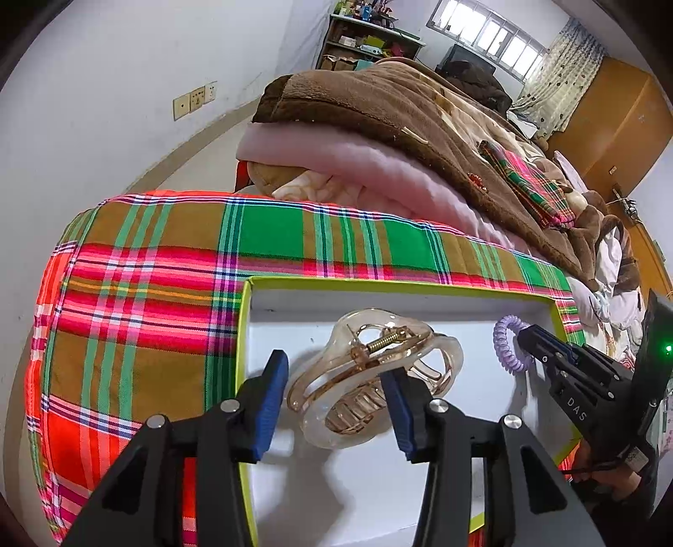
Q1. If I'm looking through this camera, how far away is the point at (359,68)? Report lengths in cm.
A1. Approximately 144.8 centimetres.

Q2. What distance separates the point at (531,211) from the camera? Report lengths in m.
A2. Approximately 0.451 metres.

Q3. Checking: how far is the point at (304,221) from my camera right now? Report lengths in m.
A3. Approximately 0.182 metres.

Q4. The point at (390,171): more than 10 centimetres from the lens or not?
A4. Yes.

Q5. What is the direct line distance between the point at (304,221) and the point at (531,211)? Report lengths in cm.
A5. Approximately 56.8 centimetres.

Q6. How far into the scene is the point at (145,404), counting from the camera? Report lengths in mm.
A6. Approximately 100 millimetres.

